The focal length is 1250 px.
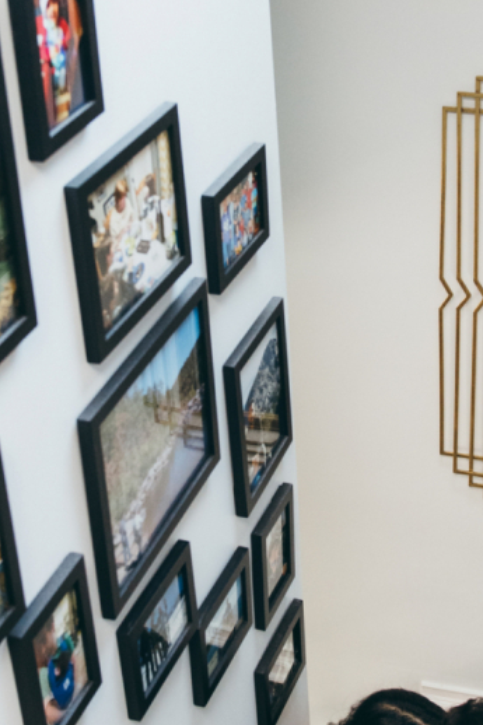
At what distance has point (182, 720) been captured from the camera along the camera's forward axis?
7.65 feet

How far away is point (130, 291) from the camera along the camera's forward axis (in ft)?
6.15

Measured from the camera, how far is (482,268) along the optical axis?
348cm

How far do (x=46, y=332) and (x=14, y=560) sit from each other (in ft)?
0.98

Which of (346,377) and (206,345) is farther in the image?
(346,377)

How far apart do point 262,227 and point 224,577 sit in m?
0.68

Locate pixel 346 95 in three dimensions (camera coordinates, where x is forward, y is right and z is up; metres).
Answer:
(3.45, 0.29, 0.73)

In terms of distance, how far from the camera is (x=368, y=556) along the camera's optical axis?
159 inches

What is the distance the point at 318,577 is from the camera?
418 centimetres

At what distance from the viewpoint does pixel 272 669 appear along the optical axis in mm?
2835

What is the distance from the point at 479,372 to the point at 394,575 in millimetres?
817

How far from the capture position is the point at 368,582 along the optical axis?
410 cm

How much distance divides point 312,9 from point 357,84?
232 mm

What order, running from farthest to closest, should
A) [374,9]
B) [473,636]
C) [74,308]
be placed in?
[473,636] > [374,9] > [74,308]

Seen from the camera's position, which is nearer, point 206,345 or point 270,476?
point 206,345

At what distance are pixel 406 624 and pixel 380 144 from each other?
5.30ft

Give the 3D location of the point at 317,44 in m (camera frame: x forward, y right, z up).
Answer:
(3.43, 0.21, 0.87)

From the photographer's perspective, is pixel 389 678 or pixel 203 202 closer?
pixel 203 202

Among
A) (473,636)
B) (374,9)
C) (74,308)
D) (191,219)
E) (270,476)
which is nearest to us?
(74,308)

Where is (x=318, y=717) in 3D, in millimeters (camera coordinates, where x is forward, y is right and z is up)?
(4434, 275, -1266)

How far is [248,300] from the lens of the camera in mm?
2449

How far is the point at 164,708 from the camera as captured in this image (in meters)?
2.24

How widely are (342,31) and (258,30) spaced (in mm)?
1076
